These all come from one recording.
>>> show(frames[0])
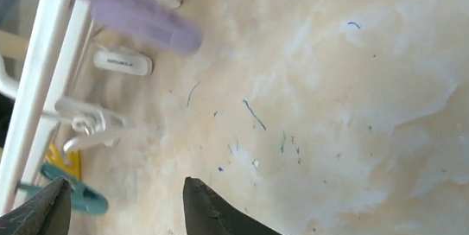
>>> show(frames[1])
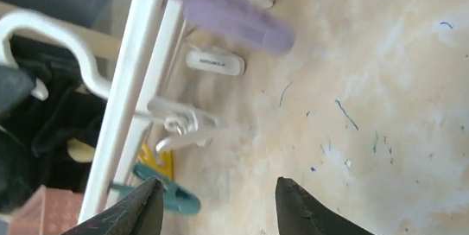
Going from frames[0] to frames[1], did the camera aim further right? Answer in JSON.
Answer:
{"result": "no"}
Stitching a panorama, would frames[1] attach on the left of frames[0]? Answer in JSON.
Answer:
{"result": "yes"}
